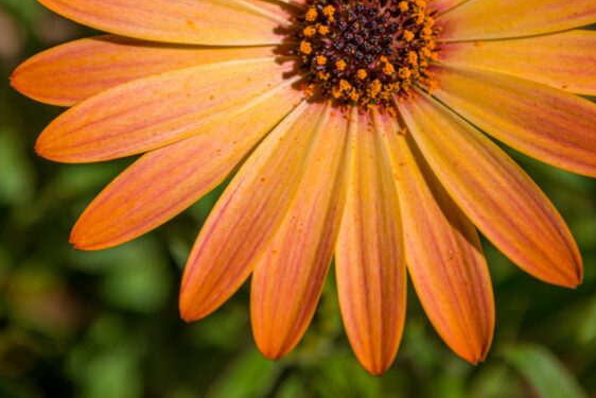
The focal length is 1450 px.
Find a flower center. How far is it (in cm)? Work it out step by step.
Position in the image: (365, 37)
Endpoints: (302, 73), (431, 0)
Size in the image = √((431 − 302)² + (73 − 0)²) = 148 px
Physical size ≈ 1.5 cm
Distance = focal length × physical size ÷ size in the image = 1450 × 1.5 ÷ 148 = 14.7 cm
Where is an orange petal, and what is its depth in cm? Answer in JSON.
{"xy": [585, 64], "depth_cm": 12.7}
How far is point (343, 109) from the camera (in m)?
0.143
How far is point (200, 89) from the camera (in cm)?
13.3
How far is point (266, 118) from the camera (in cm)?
13.7
